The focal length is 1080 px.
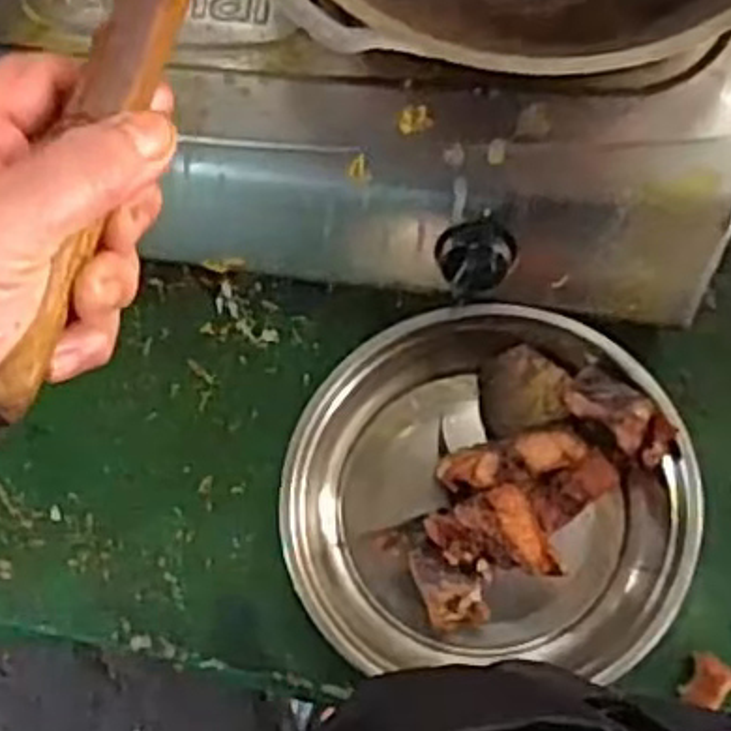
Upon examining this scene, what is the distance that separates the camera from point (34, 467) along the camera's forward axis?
0.735 meters

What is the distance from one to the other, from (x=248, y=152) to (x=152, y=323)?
15.2 cm

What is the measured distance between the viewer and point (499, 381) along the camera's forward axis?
0.734 metres

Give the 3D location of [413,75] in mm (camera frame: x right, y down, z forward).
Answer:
(26, -165, 650)

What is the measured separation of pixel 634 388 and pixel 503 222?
0.452 feet

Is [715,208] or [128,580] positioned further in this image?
[128,580]

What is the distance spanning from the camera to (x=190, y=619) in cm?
71.0

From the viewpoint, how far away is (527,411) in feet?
2.376

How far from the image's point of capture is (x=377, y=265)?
70.3cm

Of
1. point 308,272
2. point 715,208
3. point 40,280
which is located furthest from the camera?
point 308,272

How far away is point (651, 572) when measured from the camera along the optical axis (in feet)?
2.276

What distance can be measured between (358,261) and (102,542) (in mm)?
260

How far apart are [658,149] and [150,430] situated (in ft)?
1.197

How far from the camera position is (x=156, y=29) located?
1.033 ft

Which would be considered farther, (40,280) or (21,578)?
(21,578)

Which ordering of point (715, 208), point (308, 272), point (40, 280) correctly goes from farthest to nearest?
point (308, 272) → point (715, 208) → point (40, 280)

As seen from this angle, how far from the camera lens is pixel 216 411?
2.431ft

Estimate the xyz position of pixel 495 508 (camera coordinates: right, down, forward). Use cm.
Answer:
(8.1, 9.1, 68.6)

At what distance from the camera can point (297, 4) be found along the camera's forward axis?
527mm

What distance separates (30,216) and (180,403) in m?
0.485

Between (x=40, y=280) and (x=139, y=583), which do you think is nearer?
(x=40, y=280)

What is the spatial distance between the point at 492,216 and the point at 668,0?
142mm

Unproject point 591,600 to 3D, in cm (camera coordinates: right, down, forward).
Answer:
(14.7, 15.4, 71.2)
